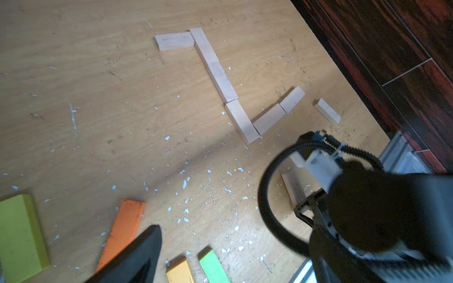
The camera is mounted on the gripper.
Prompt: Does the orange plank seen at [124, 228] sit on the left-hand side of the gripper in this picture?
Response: yes

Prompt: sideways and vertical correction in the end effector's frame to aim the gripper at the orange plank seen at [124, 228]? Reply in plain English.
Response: Move the gripper 14.6cm left and 10.5cm down.

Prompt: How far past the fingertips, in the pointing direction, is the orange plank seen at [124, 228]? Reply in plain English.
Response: 8.0cm forward.

